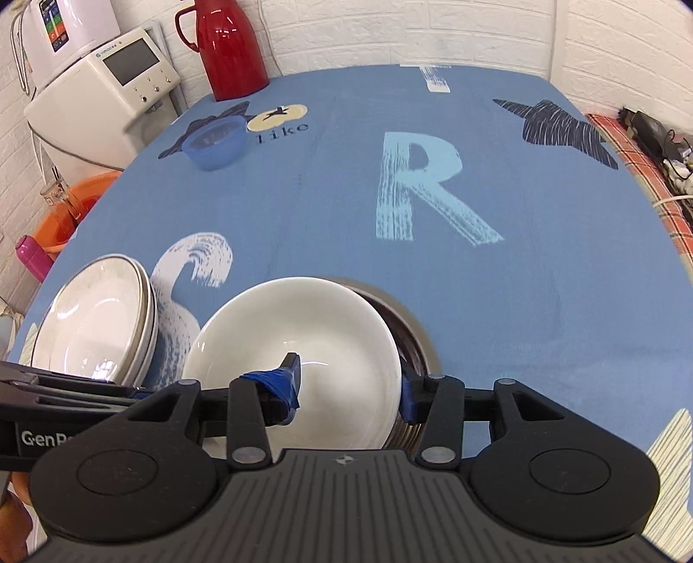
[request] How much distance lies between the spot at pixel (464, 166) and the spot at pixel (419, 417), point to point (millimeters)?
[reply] 316
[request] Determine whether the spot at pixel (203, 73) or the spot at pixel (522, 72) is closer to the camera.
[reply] spot at pixel (522, 72)
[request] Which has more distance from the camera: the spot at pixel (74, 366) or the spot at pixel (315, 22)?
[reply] spot at pixel (315, 22)
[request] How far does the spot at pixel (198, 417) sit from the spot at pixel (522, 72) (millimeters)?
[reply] 848
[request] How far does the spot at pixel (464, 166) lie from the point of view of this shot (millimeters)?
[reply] 333
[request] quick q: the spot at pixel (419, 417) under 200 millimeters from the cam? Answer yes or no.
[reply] yes
